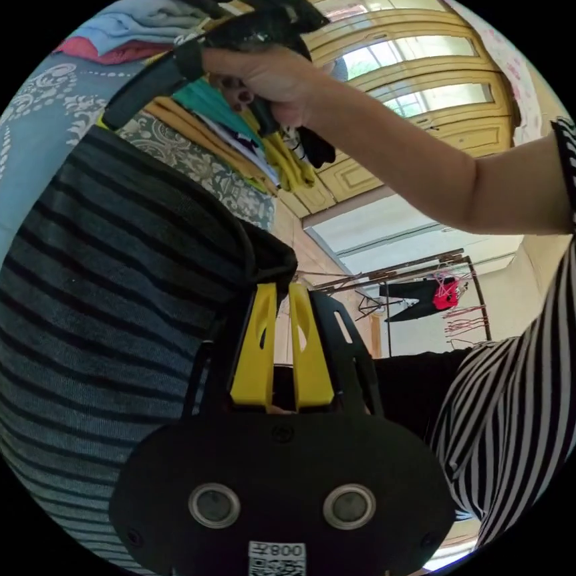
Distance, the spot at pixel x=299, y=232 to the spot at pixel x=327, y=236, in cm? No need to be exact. 35 centimeters
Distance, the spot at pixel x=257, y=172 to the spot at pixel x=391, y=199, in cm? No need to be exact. 149 centimeters
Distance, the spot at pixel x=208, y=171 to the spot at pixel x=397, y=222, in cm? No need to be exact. 189 centimeters
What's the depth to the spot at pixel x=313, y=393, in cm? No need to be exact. 6 centimeters
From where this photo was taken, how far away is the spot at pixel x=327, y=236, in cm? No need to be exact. 186 centimeters
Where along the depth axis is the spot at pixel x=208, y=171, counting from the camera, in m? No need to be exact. 0.29 meters
